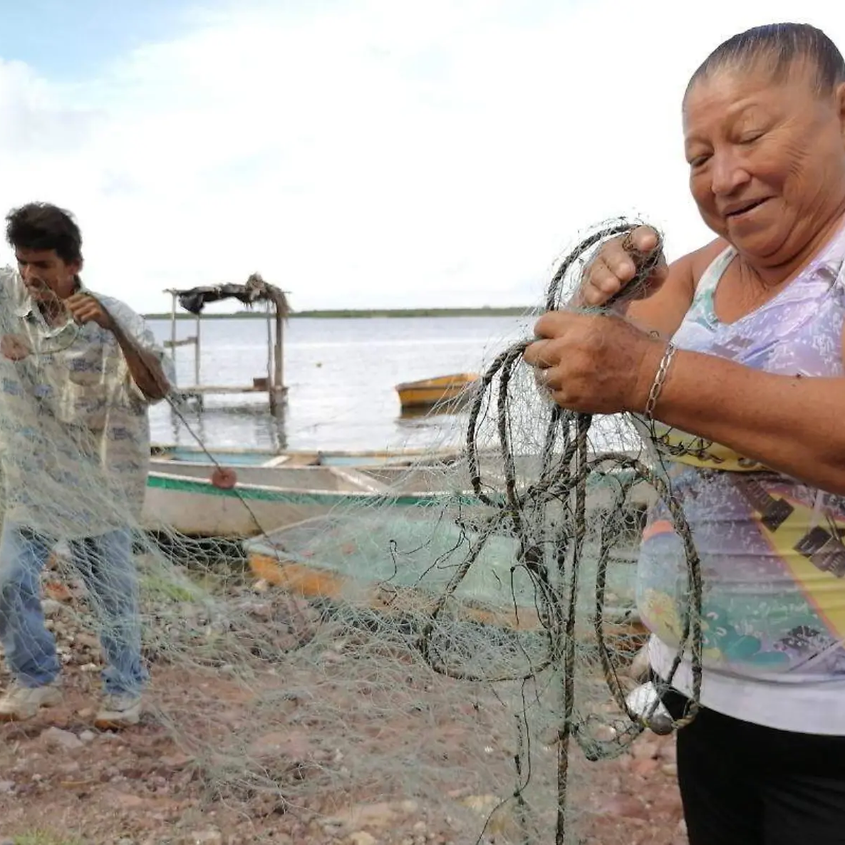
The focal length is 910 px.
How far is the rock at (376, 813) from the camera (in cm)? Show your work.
Endpoints: (322, 820), (418, 810)
True size ≈ 31.2 cm
Size in the image = √((418 - 322)² + (820 - 810)²) = 97 px
Distance from the camera = focal length · true size / size in the image = 910 · 31.2 / 97 = 292.7 cm
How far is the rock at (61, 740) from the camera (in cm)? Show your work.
Endpoints: (41, 732), (83, 746)
True size ≈ 17.3 cm
Size in the image = √((83 - 41)² + (746 - 732)²) = 44 px
Distance from the camera = focal length · true size / size in the image = 910 · 17.3 / 44 = 357.8 cm
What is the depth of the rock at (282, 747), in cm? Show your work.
Endpoints: (248, 750), (315, 747)
True size ≈ 24.3 cm
Size in the image = √((315 - 248)² + (750 - 747)²) = 67 px
Distance from the camera = focal length · true size / size in the image = 910 · 24.3 / 67 = 330.0 cm
